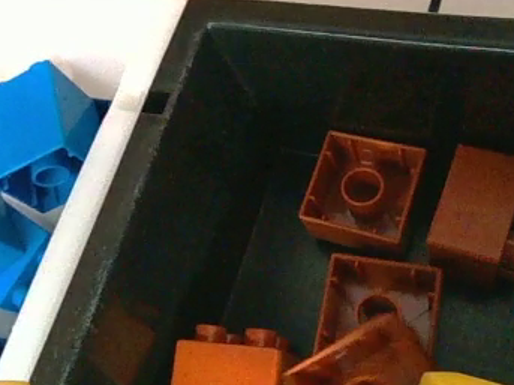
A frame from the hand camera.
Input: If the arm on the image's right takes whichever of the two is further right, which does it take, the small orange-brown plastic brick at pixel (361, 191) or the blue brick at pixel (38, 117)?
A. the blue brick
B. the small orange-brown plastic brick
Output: B
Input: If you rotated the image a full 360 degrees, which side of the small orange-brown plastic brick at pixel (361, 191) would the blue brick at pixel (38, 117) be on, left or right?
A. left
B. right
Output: A
